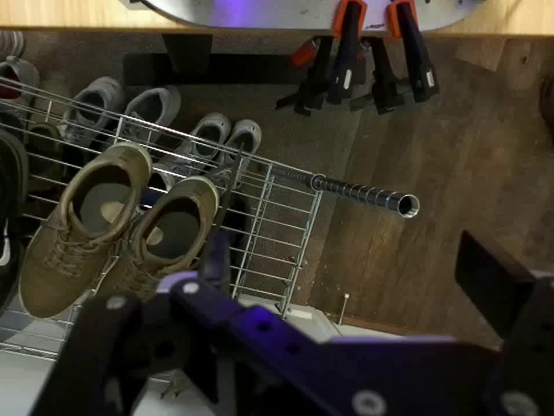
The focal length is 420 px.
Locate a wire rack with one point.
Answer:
(264, 231)

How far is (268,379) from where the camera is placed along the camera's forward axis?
8.1cm

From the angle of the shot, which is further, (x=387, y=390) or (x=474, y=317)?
(x=474, y=317)

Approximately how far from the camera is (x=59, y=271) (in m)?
0.593

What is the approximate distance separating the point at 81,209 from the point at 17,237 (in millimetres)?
100

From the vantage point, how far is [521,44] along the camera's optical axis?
1.529m

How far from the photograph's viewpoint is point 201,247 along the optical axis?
0.619 metres

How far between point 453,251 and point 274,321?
1.643 metres

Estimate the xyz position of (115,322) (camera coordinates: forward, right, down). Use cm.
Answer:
(9.8, -3.8, 2.7)

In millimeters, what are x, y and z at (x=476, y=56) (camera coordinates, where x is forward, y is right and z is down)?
(1507, 699, -530)

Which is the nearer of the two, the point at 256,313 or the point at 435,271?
the point at 256,313

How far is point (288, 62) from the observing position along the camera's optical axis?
1.287 meters

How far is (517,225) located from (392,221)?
1.692 ft

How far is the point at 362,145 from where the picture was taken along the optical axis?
4.776 feet

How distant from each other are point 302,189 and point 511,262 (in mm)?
697

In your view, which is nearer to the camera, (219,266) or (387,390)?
(387,390)

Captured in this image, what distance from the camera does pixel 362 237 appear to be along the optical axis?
150.0 cm

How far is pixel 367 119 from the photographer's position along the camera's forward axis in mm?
1447
